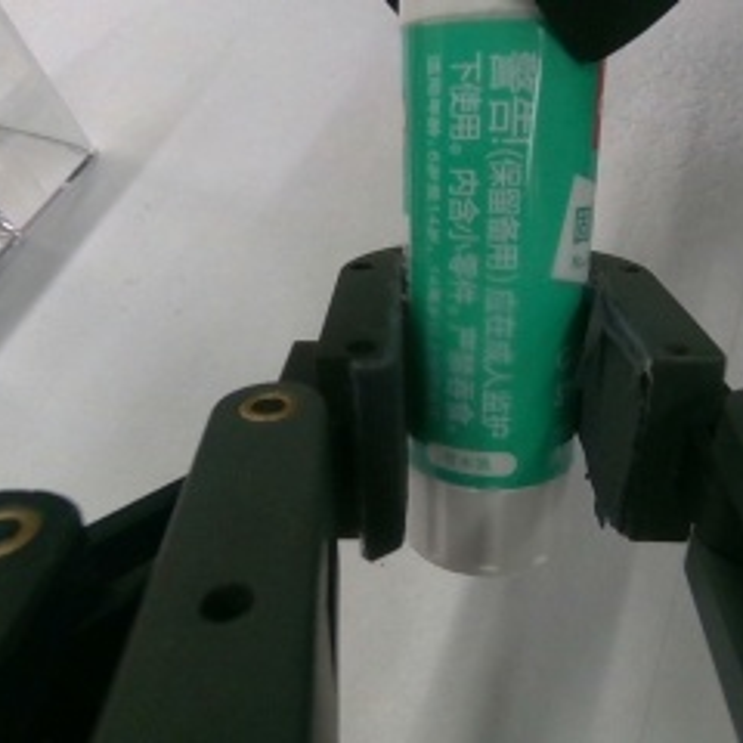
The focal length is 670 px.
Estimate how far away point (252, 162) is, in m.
0.22
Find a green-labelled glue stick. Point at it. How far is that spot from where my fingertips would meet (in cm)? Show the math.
Where the fingertips would meet: at (472, 342), depth ≈ 10.8 cm
Green-labelled glue stick: at (499, 88), depth ≈ 7.8 cm
Forward = object depth - fingertip depth = 7.8 - 10.8 = -3.0 cm
Right of the fingertips ≈ 0.2 cm
Down from the fingertips ≈ -2.8 cm
Distance = √(forward² + right² + down²) = √((-3.0)² + 0.2² + (-2.8)²) = 4.1 cm
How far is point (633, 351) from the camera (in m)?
0.08
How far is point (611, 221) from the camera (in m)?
0.19
